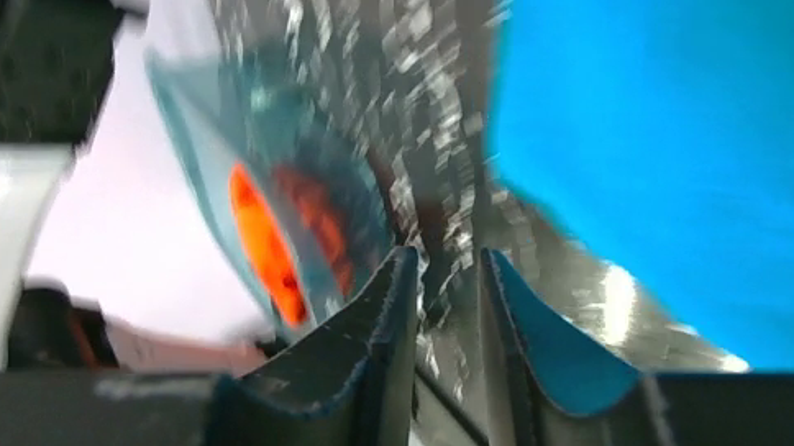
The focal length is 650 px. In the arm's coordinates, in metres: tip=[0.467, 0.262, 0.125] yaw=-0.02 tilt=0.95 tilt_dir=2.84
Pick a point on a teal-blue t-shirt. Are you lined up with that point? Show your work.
Teal-blue t-shirt: at (734, 97)
Where the gripper would land if lowered straight down: (690, 126)
Offset right in the picture ≈ 0.011 m
Offset up in the picture ≈ 0.014 m
Picture right, in the arm's axes = (cos(yaw), sin(yaw)) = (cos(-0.02), sin(-0.02)) = (1.000, -0.020)
Picture up, in the arm's axes = (-sin(yaw), cos(yaw)) = (0.020, 1.000)
Move = offset right * picture right + offset up * picture up = 0.011 * (1.000, -0.020) + 0.014 * (0.020, 1.000) = (0.011, 0.014) m
New position = tip + move = (0.467, 0.262) + (0.011, 0.014) = (0.478, 0.276) m
Length of the move = sqrt(0.011^2 + 0.014^2) = 0.018 m
Lined up (within 0.02 m)? 0.018 < 0.02, so yes
